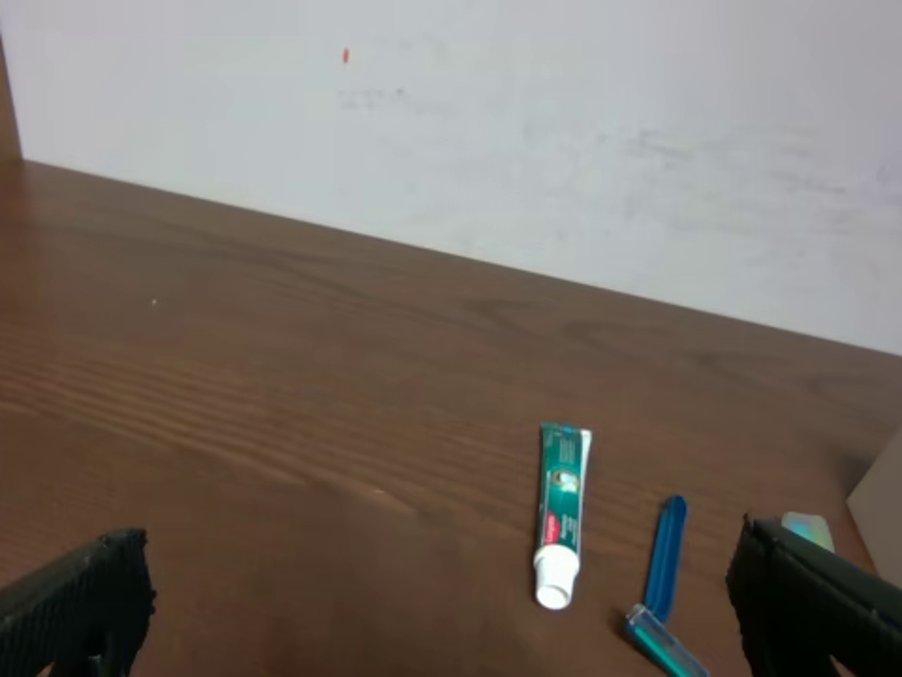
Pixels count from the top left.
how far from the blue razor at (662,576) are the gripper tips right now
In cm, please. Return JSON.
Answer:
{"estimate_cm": 26.1}
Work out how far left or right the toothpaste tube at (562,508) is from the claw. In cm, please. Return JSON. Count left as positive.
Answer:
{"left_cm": -6.9}
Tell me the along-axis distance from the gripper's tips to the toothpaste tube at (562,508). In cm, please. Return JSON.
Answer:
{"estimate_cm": 17.5}
